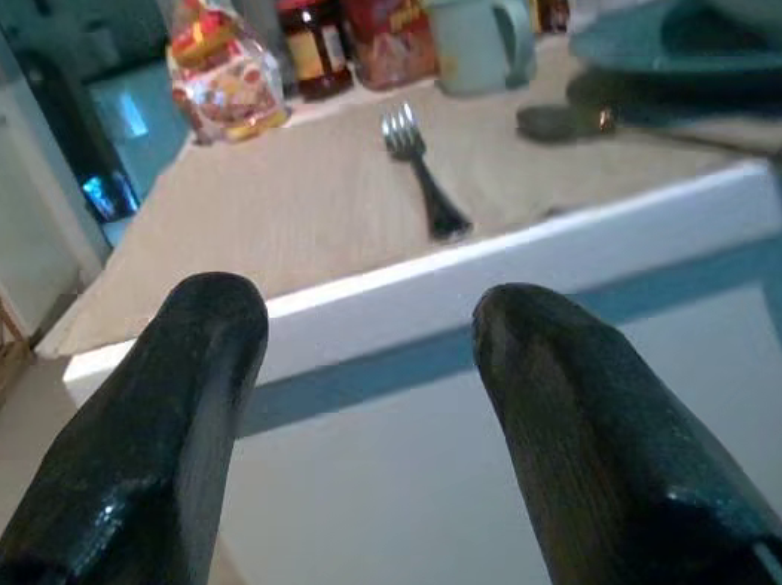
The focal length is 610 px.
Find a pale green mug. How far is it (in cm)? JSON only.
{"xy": [482, 27], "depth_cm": 45.0}
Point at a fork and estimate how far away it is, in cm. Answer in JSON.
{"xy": [406, 146], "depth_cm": 41.5}
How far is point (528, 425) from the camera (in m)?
0.086
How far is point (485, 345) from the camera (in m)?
0.103
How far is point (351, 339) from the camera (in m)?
0.282
